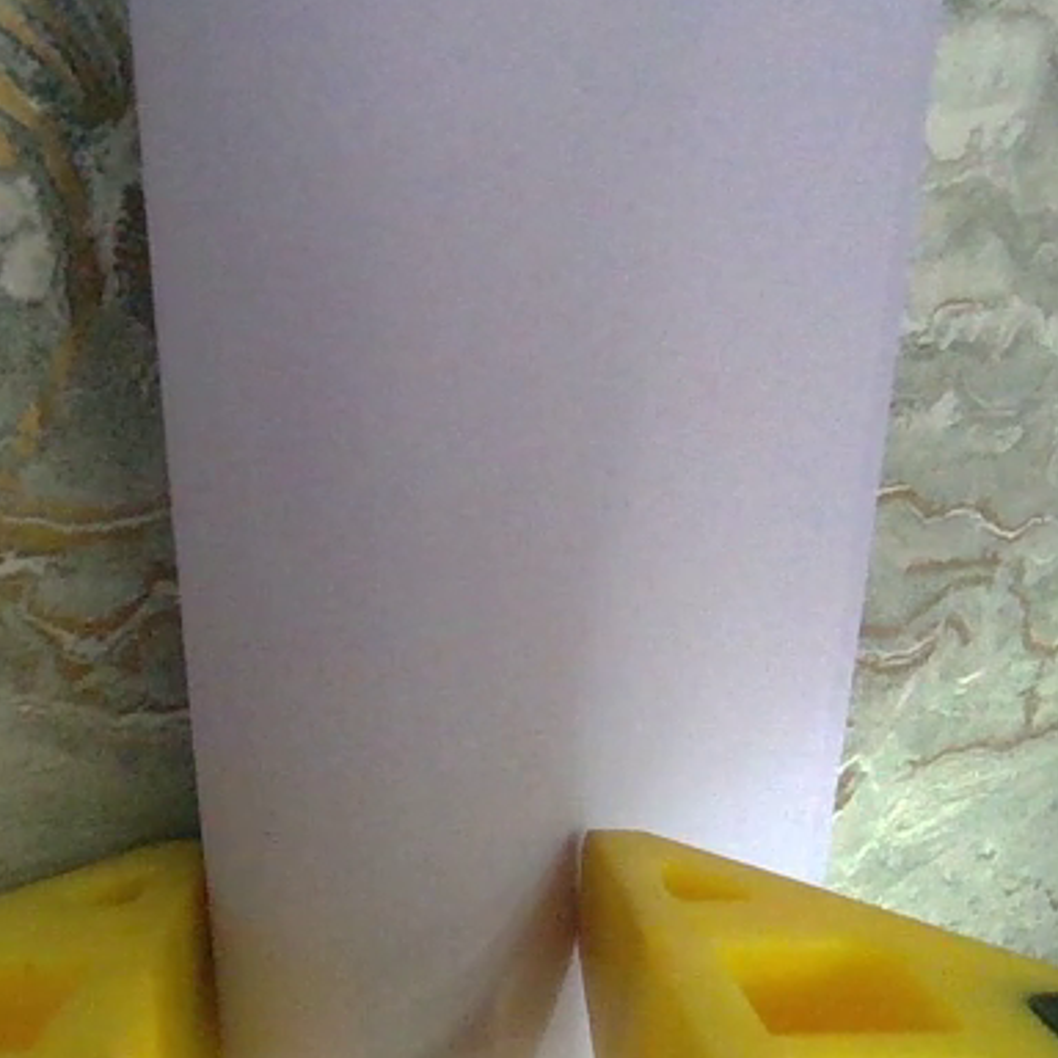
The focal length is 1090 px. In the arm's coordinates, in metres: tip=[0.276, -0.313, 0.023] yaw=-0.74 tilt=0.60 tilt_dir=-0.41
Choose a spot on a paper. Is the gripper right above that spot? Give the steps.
Paper: at (522, 376)
Going straight down, the gripper lands at: (398, 893)
Offset right in the picture ≈ 0.008 m
Offset up in the picture ≈ 0.044 m
Picture right, in the arm's axes = (cos(yaw), sin(yaw)) = (cos(-0.74), sin(-0.74)) = (0.738, -0.674)
Picture up, in the arm's axes = (-sin(yaw), cos(yaw)) = (0.674, 0.738)
Move = offset right × picture right + offset up × picture up = 0.008 × (0.738, -0.674) + 0.044 × (0.674, 0.738) = (0.036, 0.027) m
Goal = tip + move = (0.276, -0.313) + (0.036, 0.027) = (0.312, -0.286) m
Distance to move = √(0.036² + 0.027²) = 0.045 m
Lined up (within 0.02 m)? 0.045 ≥ 0.02, so no
